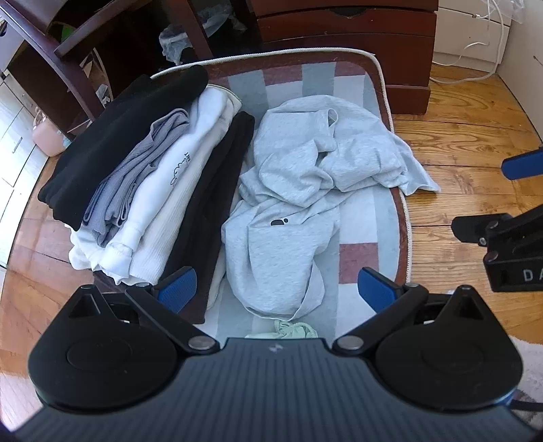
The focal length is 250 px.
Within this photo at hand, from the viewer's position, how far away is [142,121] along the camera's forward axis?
270mm

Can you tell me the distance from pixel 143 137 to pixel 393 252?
41.0cm

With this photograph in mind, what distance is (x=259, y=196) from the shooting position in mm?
403

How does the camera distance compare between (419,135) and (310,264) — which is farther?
(419,135)

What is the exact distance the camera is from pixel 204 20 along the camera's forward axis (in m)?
0.497

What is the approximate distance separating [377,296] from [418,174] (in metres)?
0.386

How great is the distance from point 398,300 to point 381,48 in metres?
0.495

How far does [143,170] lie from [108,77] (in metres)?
0.618

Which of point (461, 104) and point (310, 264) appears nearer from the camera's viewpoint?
point (310, 264)

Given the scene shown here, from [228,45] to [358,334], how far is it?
719 mm

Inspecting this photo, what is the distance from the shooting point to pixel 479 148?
17.02 inches

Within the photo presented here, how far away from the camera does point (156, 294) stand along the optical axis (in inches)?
3.95

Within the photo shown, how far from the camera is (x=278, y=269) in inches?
14.11

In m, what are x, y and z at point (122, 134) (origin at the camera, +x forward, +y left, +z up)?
(0.256, 0.187, 0.099)

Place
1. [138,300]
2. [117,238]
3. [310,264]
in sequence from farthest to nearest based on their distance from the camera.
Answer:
[310,264] > [117,238] > [138,300]

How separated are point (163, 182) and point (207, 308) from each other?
22.3cm

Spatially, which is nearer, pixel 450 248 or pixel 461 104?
pixel 450 248

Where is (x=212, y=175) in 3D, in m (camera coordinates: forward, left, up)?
(0.368, 0.094, 0.061)

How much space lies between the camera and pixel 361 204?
0.439 m

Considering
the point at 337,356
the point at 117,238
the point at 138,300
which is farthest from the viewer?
the point at 117,238

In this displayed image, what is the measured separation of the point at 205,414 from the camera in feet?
0.123

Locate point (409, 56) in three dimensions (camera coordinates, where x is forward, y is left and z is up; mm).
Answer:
(381, -268, 320)

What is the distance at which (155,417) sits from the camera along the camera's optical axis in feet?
0.112
